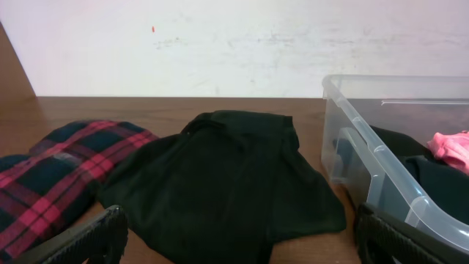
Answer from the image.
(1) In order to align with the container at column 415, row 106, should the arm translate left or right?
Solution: Right.
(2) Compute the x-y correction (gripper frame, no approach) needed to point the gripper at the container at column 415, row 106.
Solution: 10.8 inches to the right and 2.0 inches down.
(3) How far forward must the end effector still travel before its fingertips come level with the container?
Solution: ~10.7 inches.
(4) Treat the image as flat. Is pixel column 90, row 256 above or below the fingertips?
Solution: Below.
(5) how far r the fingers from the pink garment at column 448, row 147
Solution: ~12.9 inches.
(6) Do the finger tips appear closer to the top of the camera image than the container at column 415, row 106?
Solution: No.
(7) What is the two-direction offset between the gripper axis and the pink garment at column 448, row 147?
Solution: 10.4 inches to the right and 2.8 inches down.
